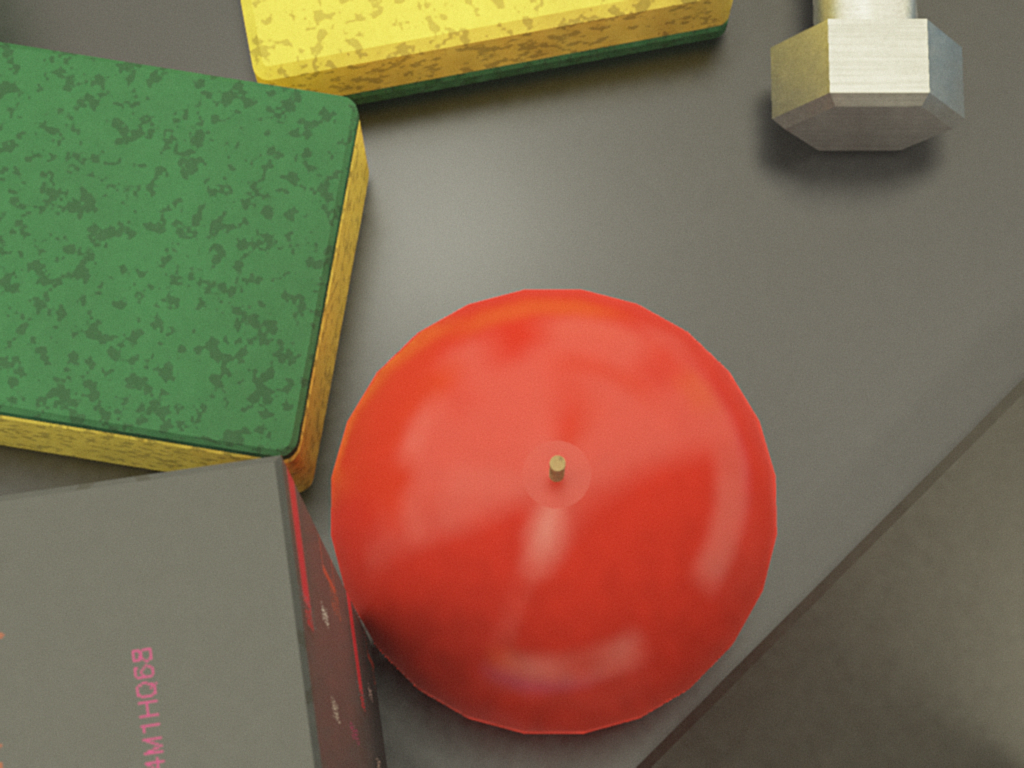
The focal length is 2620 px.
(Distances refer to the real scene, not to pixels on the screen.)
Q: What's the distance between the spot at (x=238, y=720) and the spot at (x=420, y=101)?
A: Somewhere around 23.5 centimetres.
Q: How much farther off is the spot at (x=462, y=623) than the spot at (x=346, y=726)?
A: Looks like 6.8 centimetres.
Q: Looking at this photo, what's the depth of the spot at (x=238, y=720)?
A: It's 29.2 centimetres away.
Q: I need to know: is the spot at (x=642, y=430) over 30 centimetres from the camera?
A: yes
